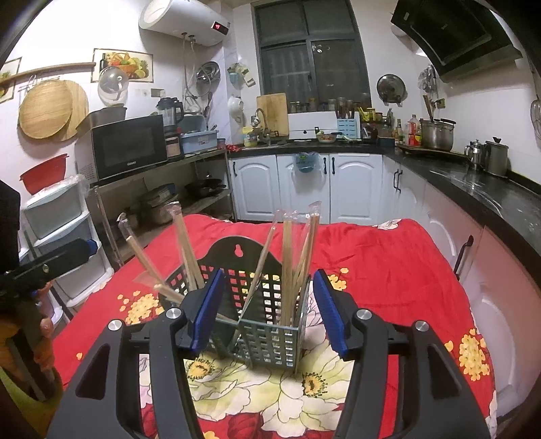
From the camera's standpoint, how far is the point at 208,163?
1.748m

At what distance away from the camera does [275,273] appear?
24.3cm

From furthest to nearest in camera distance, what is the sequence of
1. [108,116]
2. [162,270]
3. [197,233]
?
1. [108,116]
2. [197,233]
3. [162,270]

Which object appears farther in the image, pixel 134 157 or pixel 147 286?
pixel 134 157

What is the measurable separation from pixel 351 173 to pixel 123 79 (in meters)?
1.762

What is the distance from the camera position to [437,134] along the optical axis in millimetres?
786

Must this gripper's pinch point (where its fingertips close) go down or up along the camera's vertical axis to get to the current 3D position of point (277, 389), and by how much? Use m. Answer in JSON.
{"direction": "down", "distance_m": 0.166}

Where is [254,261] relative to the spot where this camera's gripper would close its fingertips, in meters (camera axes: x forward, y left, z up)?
(0.115, 0.018, -0.010)

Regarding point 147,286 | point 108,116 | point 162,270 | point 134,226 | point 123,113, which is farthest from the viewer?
point 134,226

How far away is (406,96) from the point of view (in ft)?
4.510

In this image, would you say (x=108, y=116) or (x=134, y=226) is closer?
(x=108, y=116)

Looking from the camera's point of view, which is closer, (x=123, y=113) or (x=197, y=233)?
(x=197, y=233)

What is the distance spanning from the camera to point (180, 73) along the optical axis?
4.573 feet

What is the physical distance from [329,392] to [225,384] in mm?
128

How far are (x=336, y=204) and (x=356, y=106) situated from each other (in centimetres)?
102.9

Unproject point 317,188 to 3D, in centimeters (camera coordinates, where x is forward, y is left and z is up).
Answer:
(156.7, -37.8, 26.4)

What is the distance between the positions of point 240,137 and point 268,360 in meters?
2.145

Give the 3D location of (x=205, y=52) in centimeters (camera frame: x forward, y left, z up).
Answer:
(151.6, 64.7, 174.7)

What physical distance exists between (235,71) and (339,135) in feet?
4.100

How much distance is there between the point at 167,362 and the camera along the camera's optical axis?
0.049 meters

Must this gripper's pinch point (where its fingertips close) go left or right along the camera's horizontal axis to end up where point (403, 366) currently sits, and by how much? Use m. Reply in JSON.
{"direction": "right", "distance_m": 0.051}

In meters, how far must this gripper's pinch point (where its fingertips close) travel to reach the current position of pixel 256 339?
0.113

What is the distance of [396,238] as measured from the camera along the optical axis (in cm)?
45.3

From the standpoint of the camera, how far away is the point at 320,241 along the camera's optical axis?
501 mm

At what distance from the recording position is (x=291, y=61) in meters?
1.780

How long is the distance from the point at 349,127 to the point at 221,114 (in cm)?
123.9

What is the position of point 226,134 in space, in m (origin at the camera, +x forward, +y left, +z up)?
(1.888, 0.418, 0.865)
